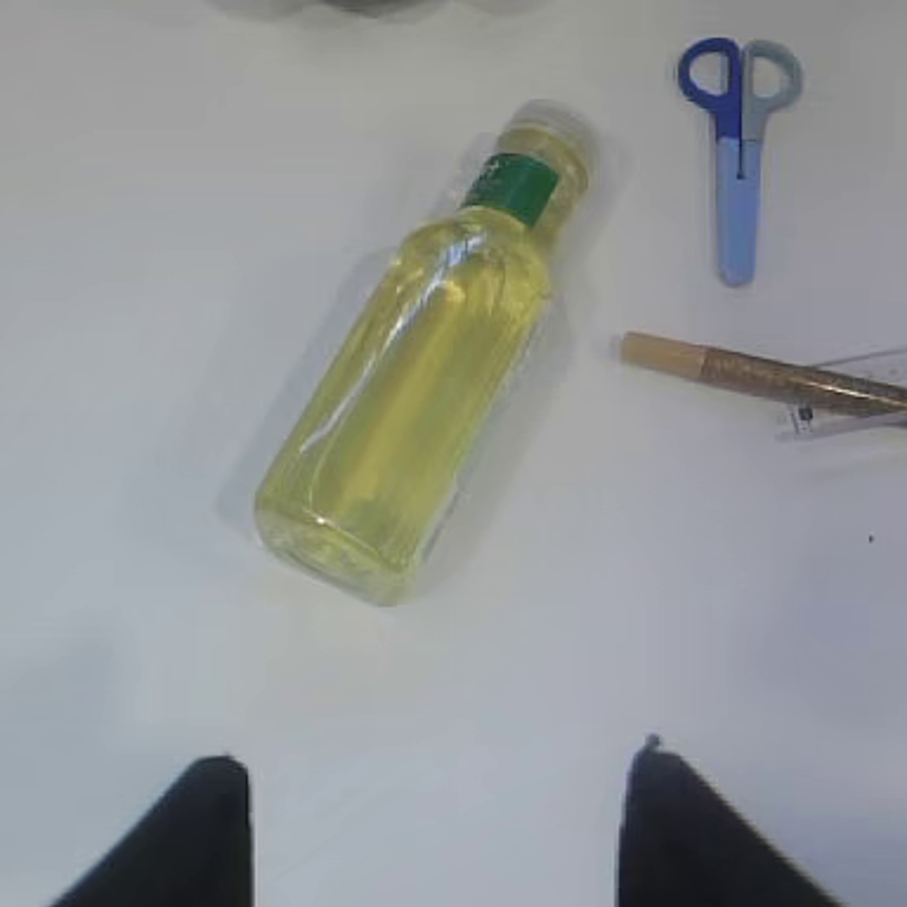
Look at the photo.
Depth-wise, which is further back, the blue scissors or the bottle? The blue scissors
narrower than 10 centimeters, the bottle? Yes
